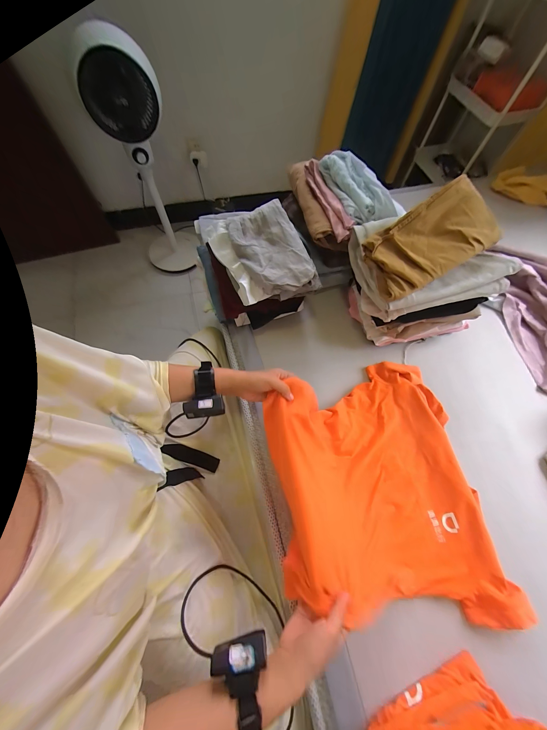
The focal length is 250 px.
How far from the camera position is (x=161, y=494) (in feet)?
1.388

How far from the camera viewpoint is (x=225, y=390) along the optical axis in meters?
0.476

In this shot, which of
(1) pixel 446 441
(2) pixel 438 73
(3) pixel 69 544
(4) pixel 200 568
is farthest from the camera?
(2) pixel 438 73

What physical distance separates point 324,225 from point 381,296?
0.743 feet

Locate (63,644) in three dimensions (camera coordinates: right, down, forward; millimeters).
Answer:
(-168, 223, 198)

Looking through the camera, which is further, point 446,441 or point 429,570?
point 446,441

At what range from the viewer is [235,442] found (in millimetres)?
620

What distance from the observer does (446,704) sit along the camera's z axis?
0.391 metres

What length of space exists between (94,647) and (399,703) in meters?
0.494

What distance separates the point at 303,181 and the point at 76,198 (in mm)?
1418

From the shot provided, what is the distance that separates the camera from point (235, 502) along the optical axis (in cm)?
58.5

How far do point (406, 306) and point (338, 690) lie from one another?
2.266 ft

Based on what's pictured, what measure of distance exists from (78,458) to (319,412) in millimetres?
424

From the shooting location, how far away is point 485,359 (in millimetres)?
673

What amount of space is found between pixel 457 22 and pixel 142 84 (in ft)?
4.211

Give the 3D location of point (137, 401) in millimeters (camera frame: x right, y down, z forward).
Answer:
(-201, 55, 367)

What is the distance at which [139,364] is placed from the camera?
373mm

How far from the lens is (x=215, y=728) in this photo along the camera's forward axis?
0.921ft

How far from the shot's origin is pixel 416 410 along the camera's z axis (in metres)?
0.580

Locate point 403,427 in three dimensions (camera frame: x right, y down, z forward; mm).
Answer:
(302, 144, 573)

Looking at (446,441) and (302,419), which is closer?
(302,419)

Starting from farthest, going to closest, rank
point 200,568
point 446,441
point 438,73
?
point 438,73, point 446,441, point 200,568

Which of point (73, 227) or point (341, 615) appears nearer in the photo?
point (341, 615)
